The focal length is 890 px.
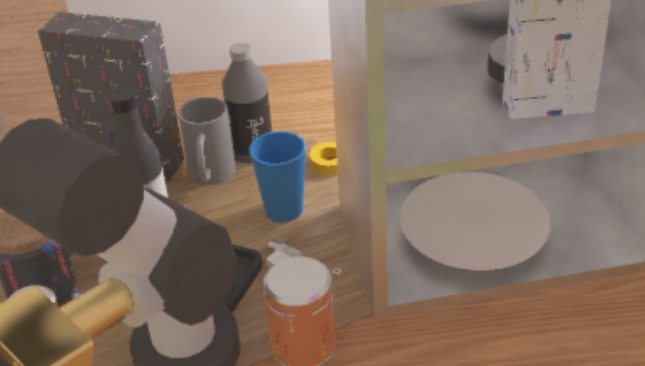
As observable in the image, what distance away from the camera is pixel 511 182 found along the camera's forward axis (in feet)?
3.92

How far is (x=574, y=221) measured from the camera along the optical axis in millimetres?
1155

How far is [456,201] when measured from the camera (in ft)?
3.91

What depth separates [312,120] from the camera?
4.600 feet

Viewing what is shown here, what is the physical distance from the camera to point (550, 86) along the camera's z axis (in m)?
0.97

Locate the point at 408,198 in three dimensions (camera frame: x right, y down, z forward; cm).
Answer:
(11.4, 2.0, 118.0)

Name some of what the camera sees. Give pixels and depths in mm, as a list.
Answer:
- mug (207, 140): 1233 mm
- jar (28, 258): 1045 mm
- cup (280, 177): 1150 mm
- box (107, 65): 1194 mm

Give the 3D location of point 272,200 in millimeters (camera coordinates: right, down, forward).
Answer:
(-66, 22, 1182)

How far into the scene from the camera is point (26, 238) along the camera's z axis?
41.04 inches

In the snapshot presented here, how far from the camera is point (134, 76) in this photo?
3.911ft

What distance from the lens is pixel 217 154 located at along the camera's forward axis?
125.3cm
